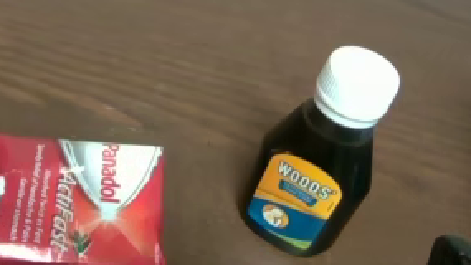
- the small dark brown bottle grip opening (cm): 4.6
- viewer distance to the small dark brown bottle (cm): 24.8
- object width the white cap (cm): 3.0
